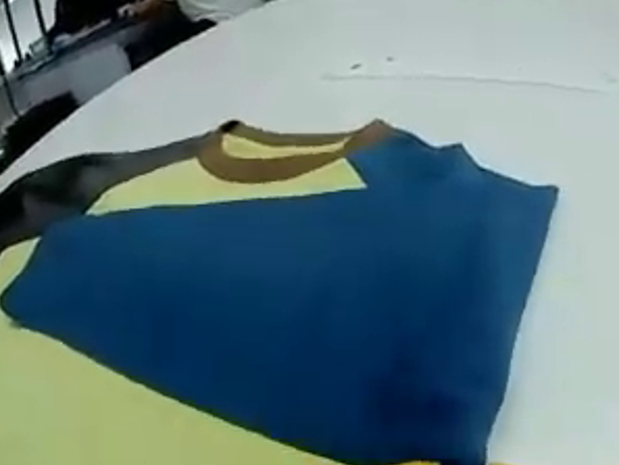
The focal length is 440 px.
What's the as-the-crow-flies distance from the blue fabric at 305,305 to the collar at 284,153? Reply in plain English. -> About 14 cm, straight-line.
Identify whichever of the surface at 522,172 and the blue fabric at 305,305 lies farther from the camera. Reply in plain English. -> That would be the surface at 522,172.
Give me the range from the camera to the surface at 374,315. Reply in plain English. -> It's roughly 15 cm from the lens.
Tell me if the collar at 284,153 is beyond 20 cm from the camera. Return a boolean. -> true
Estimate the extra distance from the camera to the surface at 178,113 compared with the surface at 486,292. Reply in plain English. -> The surface at 178,113 is farther by 28 cm.
